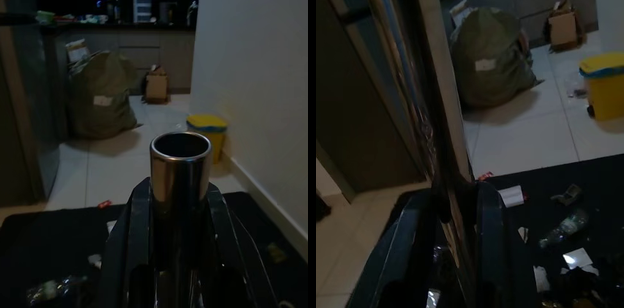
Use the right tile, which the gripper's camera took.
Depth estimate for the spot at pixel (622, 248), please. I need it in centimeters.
75.5
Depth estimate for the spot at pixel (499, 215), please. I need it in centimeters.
8.1
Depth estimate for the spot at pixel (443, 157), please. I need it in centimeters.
9.0
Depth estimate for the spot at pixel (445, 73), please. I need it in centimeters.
8.2
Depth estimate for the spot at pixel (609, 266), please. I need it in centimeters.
71.4
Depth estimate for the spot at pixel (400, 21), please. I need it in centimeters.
7.3
